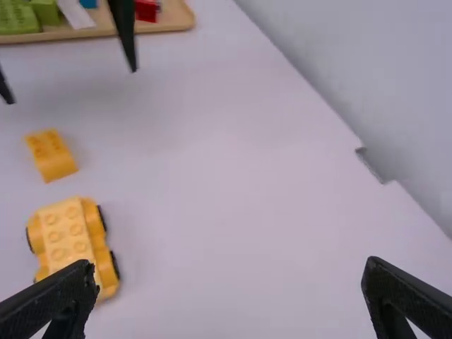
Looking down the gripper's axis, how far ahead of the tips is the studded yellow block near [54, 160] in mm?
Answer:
188 millimetres
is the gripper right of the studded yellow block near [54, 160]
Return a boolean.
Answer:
True
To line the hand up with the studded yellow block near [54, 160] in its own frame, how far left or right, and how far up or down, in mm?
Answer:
Left: 179 millimetres / down: 39 millimetres
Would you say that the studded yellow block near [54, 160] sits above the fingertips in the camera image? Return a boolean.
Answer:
True
